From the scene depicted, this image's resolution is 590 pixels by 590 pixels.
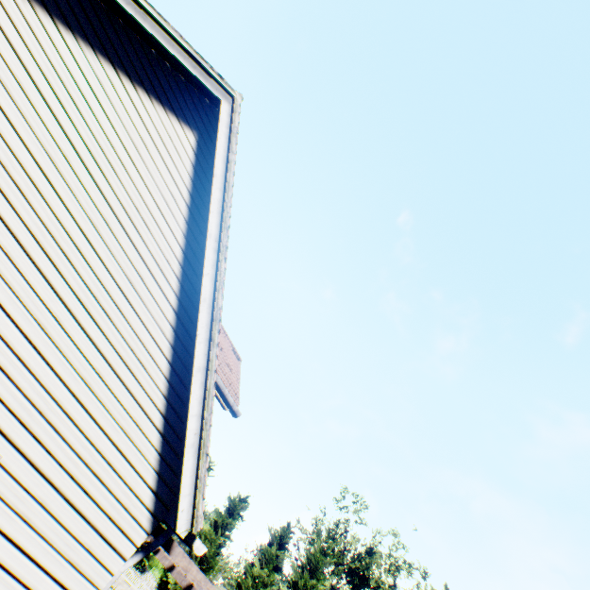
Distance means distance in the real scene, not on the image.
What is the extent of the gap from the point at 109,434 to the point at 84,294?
1841 millimetres

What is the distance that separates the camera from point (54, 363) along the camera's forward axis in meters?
3.56

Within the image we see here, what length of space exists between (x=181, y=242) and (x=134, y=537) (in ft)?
13.7

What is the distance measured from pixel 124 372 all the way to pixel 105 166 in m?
2.82

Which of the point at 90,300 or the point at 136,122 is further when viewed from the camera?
the point at 136,122

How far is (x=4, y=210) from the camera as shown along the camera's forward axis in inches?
132

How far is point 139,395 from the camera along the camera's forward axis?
166 inches

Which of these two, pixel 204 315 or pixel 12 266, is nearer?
pixel 12 266

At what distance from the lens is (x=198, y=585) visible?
188 inches

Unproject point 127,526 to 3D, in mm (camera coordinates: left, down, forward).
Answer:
(2213, 3028, 3970)

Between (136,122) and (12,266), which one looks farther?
(136,122)

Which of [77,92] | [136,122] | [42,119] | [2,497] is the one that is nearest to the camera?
[2,497]

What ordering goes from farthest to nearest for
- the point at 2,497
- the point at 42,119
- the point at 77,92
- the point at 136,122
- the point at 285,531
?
the point at 285,531 → the point at 136,122 → the point at 77,92 → the point at 42,119 → the point at 2,497

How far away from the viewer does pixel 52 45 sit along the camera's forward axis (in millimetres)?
3825

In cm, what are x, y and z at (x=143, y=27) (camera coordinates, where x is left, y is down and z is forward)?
(220, -383, 432)

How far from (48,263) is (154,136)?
97.4 inches

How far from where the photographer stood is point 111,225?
4.14 metres

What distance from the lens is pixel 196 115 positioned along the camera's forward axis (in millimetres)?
5285

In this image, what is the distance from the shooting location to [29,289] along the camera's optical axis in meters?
3.46

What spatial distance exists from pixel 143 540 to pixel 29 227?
4263mm

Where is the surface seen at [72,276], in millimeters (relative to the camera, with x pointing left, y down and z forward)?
(2797, -238, 3766)

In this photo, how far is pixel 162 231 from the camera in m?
4.66

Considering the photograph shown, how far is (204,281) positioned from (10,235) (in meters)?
2.23
